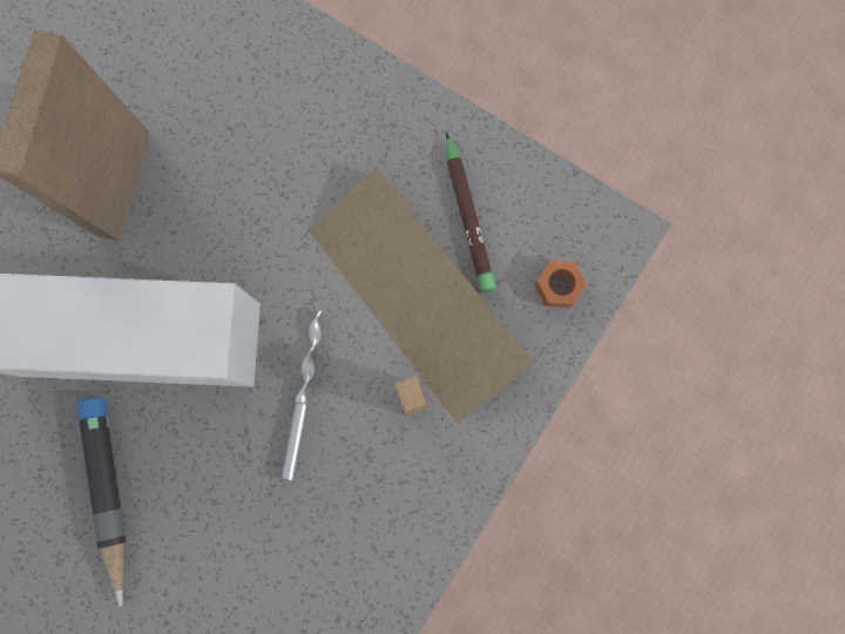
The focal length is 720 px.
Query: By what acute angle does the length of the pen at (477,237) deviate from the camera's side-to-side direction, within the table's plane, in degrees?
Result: 76
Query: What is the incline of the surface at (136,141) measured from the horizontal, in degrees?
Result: 90
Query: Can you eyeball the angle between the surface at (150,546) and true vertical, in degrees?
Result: 90
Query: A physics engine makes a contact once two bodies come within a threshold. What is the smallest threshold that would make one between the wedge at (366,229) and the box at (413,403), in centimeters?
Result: 0.4
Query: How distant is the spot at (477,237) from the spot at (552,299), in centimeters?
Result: 5.9
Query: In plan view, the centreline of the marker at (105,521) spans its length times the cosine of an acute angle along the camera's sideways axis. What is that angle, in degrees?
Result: 77
